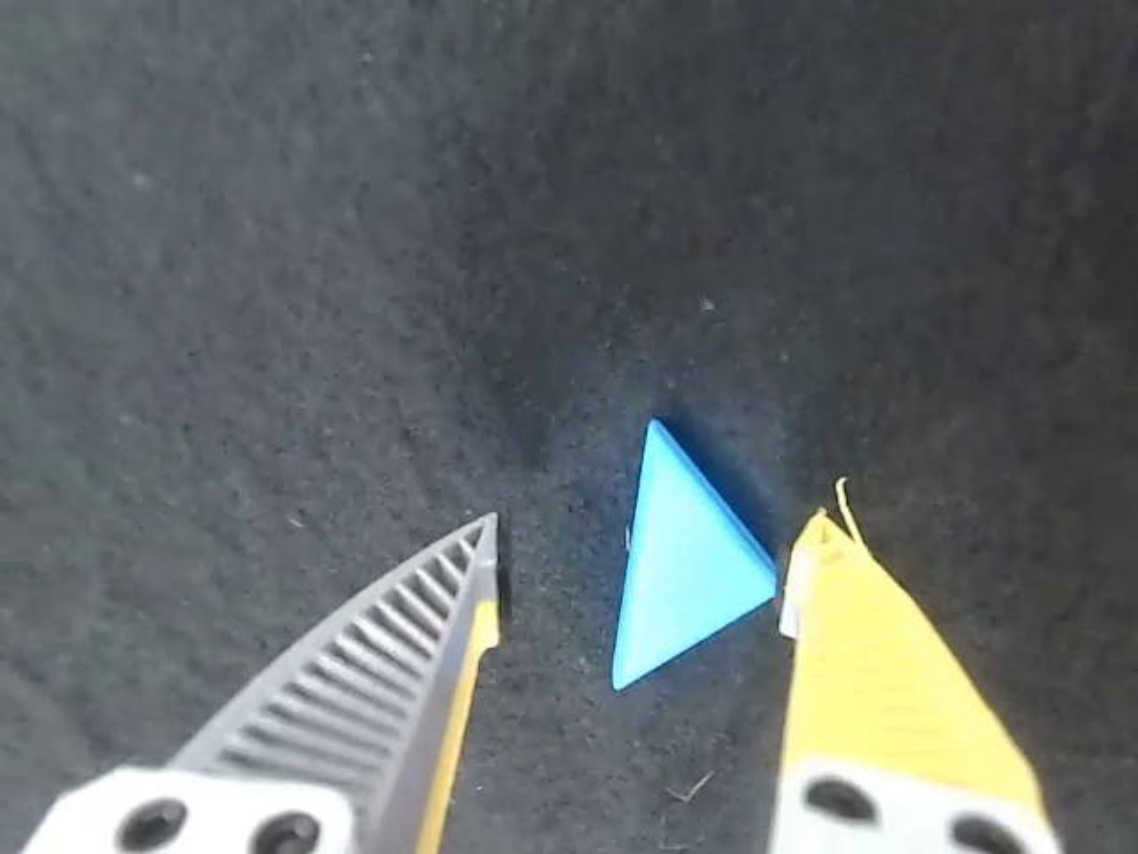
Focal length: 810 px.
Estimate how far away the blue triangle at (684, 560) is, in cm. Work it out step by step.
Actual size ≈ 2.5 cm
Edge pixels: (628, 554), (776, 571)
Size in the image = √((776 − 628)² + (571 − 554)²) = 149 px
Distance = focal length × actual size / size in the image = 810 × 2.5 / 149 = 13.6 cm
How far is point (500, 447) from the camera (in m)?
0.128
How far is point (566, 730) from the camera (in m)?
0.149
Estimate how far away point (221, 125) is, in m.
0.112
